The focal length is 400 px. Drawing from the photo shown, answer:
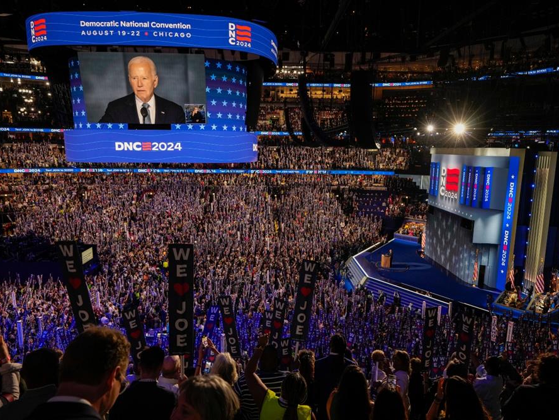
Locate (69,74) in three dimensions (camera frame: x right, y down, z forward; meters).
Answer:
(-9.68, -6.23, 18.56)

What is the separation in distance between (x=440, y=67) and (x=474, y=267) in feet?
50.6

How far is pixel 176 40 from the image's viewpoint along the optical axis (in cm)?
1476

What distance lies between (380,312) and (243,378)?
900 centimetres

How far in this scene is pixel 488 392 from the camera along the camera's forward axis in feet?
14.0

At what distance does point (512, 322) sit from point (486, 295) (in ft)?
24.4

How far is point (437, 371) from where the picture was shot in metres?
9.44

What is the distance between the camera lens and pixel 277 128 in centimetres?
3257

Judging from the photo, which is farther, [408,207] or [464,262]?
[408,207]

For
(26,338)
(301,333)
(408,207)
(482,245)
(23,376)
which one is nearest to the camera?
(23,376)

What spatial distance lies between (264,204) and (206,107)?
1116 cm

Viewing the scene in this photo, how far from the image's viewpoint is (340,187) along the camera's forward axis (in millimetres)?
32943

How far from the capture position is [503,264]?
17.4 metres

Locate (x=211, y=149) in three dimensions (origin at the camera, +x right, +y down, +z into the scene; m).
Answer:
(-2.92, -2.59, 17.24)

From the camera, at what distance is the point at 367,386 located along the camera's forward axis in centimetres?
283

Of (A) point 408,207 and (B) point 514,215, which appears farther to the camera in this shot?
(A) point 408,207

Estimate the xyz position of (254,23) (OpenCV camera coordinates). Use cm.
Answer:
(-97, -731, 1567)

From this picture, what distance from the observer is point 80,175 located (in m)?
33.1

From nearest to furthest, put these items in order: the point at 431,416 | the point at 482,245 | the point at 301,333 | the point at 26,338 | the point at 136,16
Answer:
the point at 431,416 < the point at 301,333 < the point at 26,338 < the point at 136,16 < the point at 482,245

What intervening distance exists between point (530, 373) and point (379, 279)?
13.6 meters

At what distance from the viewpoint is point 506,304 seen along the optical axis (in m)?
15.2

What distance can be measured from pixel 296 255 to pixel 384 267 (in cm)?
523

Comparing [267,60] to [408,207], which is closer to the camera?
[267,60]
